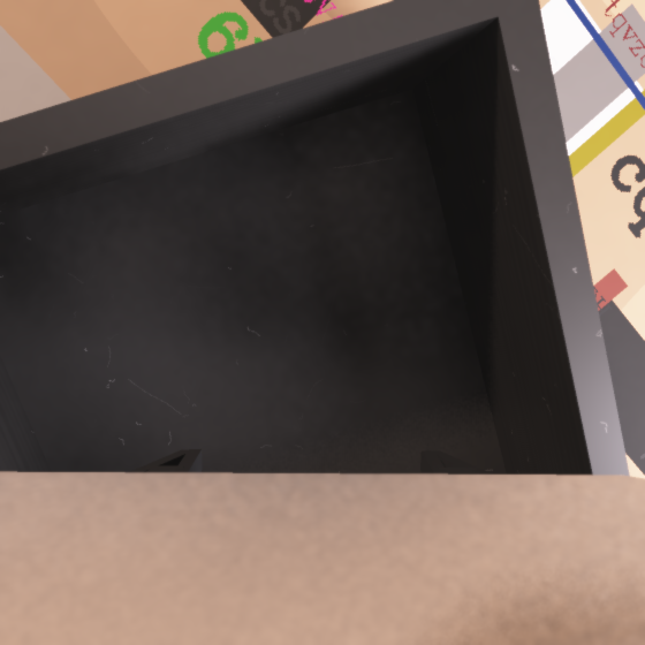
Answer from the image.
The bin at (308, 260) relative to the end effector axis, up/down, as seen from the wrist camera in mm?
Up 36 millimetres
wrist view, how much up or down to line the jaws with the surface at (394, 75) in mm?
Up 75 millimetres
distance gripper fingertips→the surface at (19, 335) in mm?
About 86 millimetres
Are the gripper fingertips closer than 22 millimetres to the surface at (166, 418)?
No
Must the jaws be moved left so they line up with the surface at (394, 75)?
No
For the bin at (308, 260), what's the left/right correction for the gripper in mm?
Left 1 millimetre
